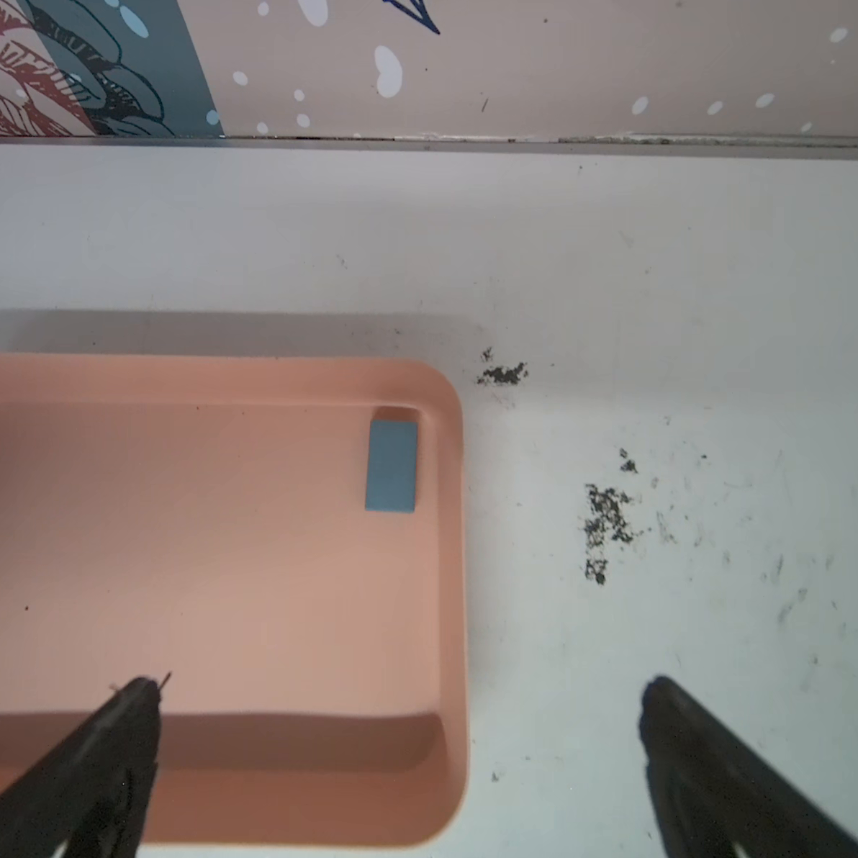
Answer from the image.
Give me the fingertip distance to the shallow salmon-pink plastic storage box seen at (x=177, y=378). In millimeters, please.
Around 202 mm

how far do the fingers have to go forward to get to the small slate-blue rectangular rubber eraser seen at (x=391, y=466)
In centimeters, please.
Around 15.0 cm

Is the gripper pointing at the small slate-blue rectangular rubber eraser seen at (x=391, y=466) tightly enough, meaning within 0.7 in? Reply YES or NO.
NO

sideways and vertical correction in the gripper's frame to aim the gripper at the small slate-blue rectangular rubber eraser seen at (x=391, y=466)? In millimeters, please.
Left: 6 mm, down: 39 mm

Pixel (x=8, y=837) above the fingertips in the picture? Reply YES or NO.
NO

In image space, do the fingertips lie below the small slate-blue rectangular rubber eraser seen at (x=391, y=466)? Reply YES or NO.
YES

